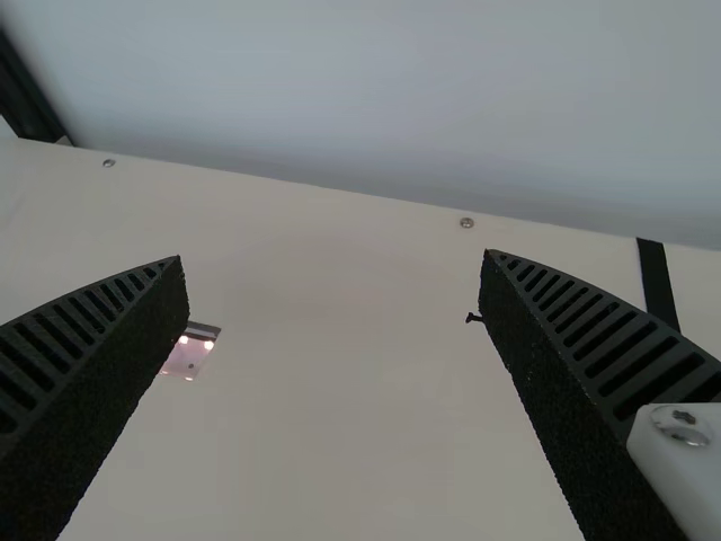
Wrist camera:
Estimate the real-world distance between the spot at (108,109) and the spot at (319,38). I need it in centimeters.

I get 32.1 centimeters.

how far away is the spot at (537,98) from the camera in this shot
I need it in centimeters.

The spot at (537,98) sits about 41.8 centimeters away.

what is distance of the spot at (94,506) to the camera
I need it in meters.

Looks like 0.302 meters.

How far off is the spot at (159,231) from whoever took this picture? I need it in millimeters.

Somewhere near 463 millimeters.

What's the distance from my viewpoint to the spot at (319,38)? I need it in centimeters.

Maybe 43.0 centimeters.

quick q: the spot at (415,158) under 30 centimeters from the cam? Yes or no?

no

